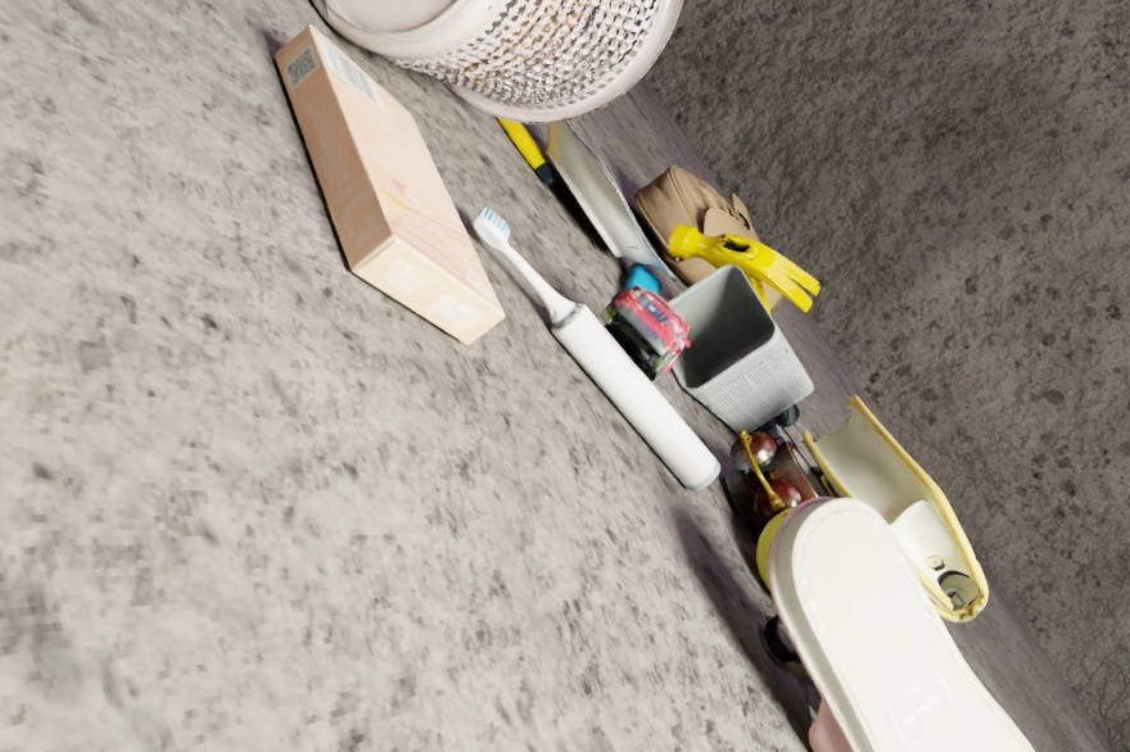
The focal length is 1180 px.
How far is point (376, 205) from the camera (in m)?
0.55
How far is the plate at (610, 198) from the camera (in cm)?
100.1
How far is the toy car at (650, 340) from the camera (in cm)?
74.1
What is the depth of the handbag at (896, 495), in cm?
88.3
